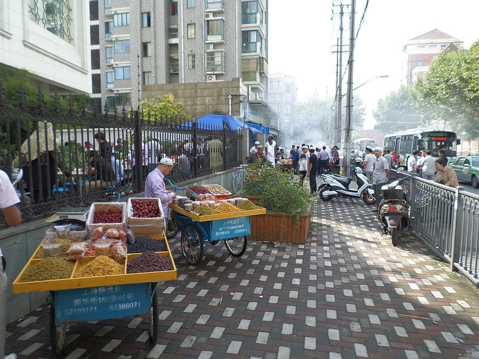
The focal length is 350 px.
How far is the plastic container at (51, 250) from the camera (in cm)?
349.2
